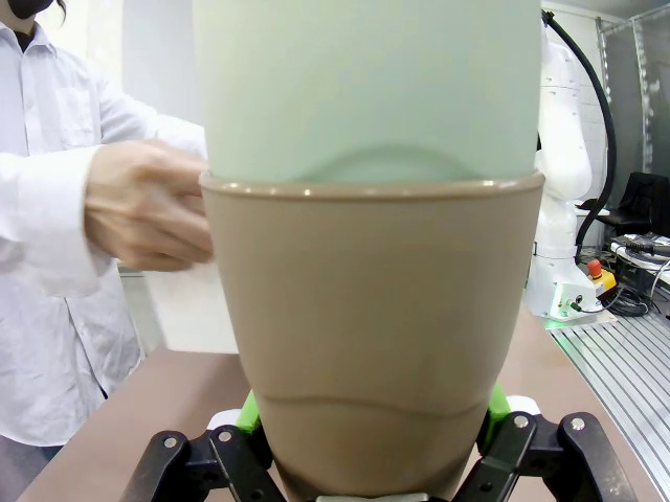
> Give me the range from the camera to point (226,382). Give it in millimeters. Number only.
451
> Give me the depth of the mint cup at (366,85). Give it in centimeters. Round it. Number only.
5
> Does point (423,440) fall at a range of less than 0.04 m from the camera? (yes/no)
No
